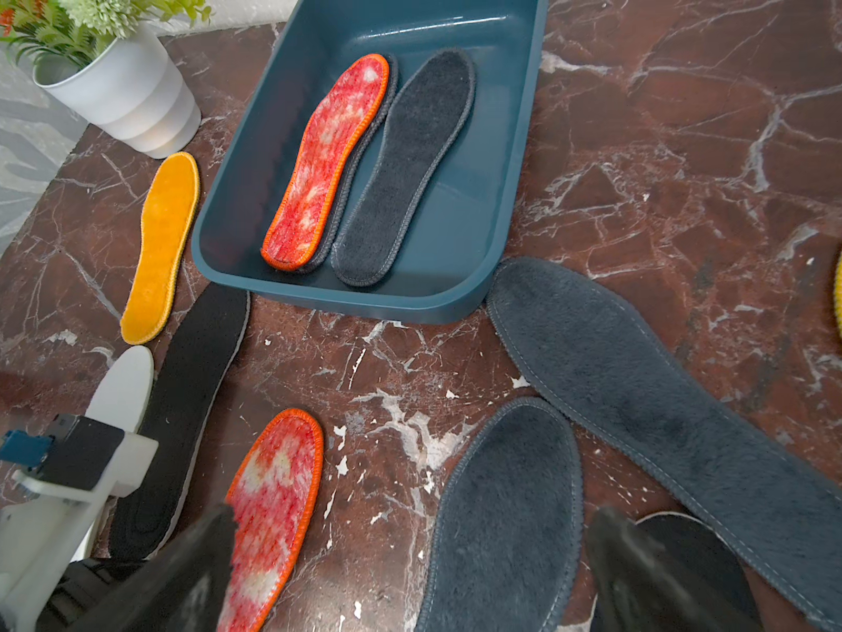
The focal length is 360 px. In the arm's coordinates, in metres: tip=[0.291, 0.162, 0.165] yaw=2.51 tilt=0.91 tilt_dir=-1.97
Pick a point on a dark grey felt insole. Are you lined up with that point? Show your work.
Dark grey felt insole: at (509, 519)
Going straight down, the gripper lands at: (475, 502)
Offset right in the picture ≈ 0.020 m
Offset up in the picture ≈ -0.008 m
Picture right, in the arm's axes = (cos(yaw), sin(yaw)) = (cos(2.51), sin(2.51)) = (-0.807, 0.590)
Picture up, in the arm's axes = (-sin(yaw), cos(yaw)) = (-0.590, -0.807)
Move = offset right * picture right + offset up * picture up = 0.020 * (-0.807, 0.590) + (-0.008) * (-0.590, -0.807) = (-0.011, 0.018) m
Goal = tip + move = (0.291, 0.162) + (-0.011, 0.018) = (0.280, 0.180) m
Distance to move = sqrt((-0.011)^2 + 0.018^2) = 0.021 m
Lined up (within 0.02 m)? 0.021 >= 0.02, so no
